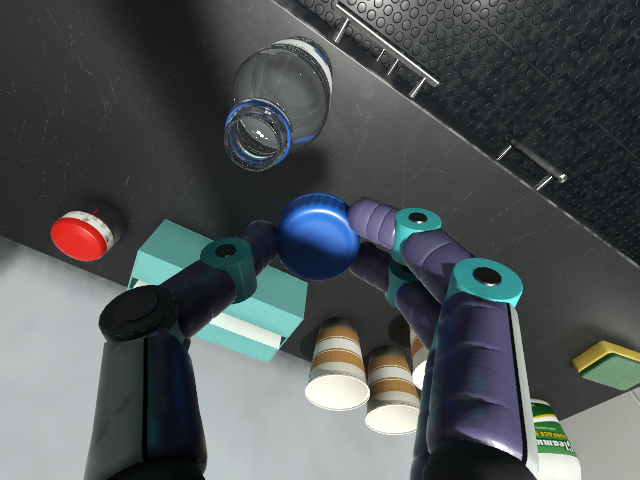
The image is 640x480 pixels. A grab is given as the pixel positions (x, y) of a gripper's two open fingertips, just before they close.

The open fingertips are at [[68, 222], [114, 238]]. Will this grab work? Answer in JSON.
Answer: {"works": false, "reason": "too_narrow"}

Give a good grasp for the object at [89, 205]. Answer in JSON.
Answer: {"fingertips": [[60, 205], [119, 251]]}

